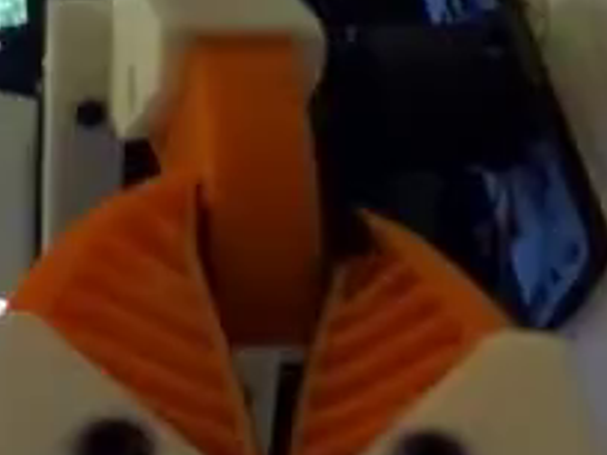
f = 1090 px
- Which one's further back, the spot at (429, 325) or the spot at (450, 28)?
- The spot at (450, 28)
- How far back from the lens is the spot at (221, 266) in cm?
- 18 cm
- How far from the camera would you say the spot at (233, 429) is in cm?
- 16 cm
- What's the distance between the spot at (525, 49) and the spot at (108, 346) in cm?
- 31 cm
- What's the depth to the spot at (218, 388) in cm?
- 16 cm
- Of the spot at (108, 346) and the spot at (525, 49), which sits deeper in the scene?
- The spot at (525, 49)
- Taking depth into account, what's the distance between the spot at (450, 28) and the spot at (429, 325) in cm?
- 30 cm
